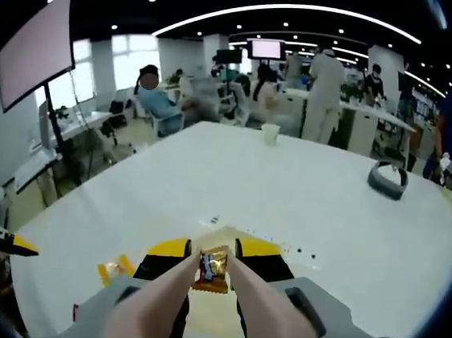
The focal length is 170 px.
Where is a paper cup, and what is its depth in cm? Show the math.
Position in the image: (271, 129)
Endpoints: (270, 124), (270, 146)
Apparent span = 146 - 124 = 22 px
True span: about 9.0 cm
Depth = focal length * true span / apparent span = 170 * 9.0 / 22 = 69.5 cm
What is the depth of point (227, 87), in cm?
349.0
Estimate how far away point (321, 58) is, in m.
1.34
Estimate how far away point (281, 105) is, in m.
2.21
